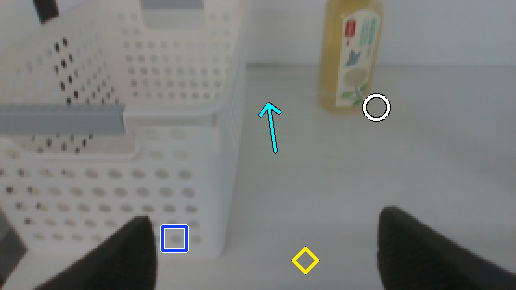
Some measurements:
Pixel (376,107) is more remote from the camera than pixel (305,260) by 213 mm.
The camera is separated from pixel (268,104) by 516 mm.
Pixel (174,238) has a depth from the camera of 267 mm.
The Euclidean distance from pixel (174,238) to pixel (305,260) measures 103 mm.
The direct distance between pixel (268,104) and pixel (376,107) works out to 148 mm.
